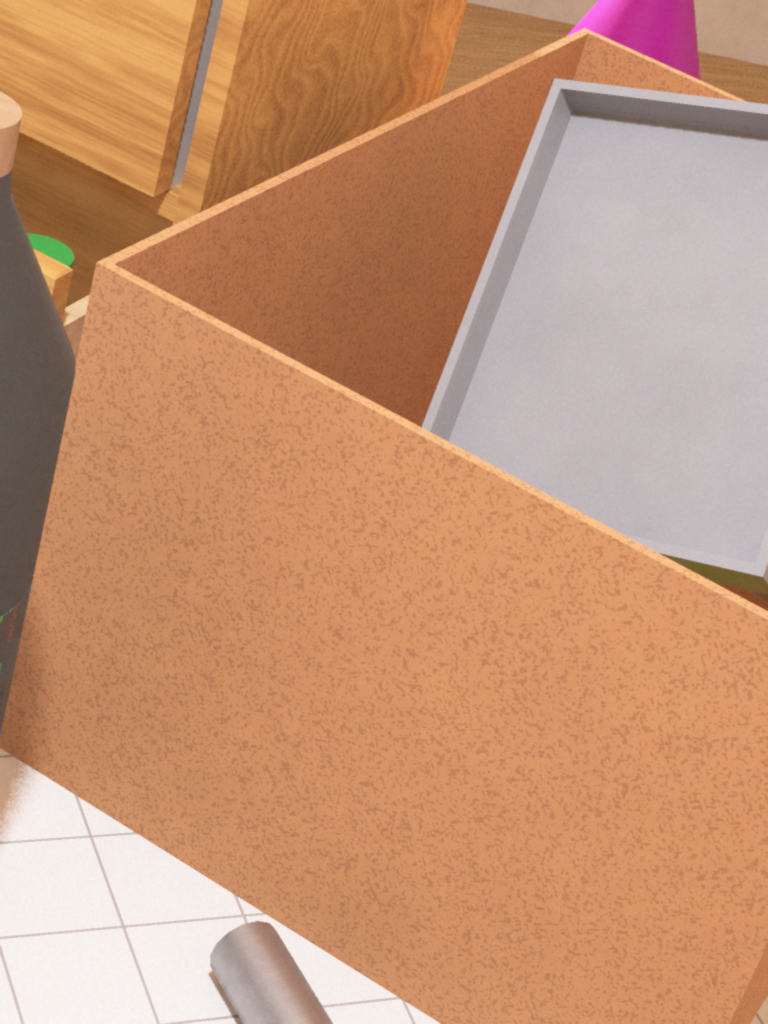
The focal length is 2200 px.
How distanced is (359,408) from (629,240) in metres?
0.156

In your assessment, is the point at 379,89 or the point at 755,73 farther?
the point at 755,73

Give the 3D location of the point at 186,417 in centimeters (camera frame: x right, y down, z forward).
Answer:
(-6.8, -3.2, 75.5)

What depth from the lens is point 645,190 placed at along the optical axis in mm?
822

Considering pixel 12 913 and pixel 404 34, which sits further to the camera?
pixel 404 34

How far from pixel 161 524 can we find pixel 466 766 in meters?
0.138

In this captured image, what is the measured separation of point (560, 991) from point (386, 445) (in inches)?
8.11

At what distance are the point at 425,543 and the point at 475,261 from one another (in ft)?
1.232

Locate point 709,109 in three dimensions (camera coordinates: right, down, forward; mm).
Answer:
(120, -148, 808)

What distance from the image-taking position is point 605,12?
110.8 cm

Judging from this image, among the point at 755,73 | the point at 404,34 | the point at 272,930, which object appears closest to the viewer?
the point at 272,930

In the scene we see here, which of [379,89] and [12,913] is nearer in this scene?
[12,913]

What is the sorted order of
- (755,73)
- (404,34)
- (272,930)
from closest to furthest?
(272,930)
(404,34)
(755,73)

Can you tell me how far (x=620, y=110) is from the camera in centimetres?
83.4

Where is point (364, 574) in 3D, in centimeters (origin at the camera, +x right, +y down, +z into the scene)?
(-0.7, 2.1, 74.2)

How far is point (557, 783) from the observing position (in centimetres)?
73.5

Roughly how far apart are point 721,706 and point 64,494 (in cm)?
25.5

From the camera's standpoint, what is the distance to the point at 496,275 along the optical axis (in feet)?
2.688

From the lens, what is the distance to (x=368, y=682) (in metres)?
0.759

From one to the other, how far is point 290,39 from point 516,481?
278mm

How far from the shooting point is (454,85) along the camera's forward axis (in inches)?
143.98

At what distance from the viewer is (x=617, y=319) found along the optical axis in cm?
80.5

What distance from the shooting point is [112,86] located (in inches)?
34.41
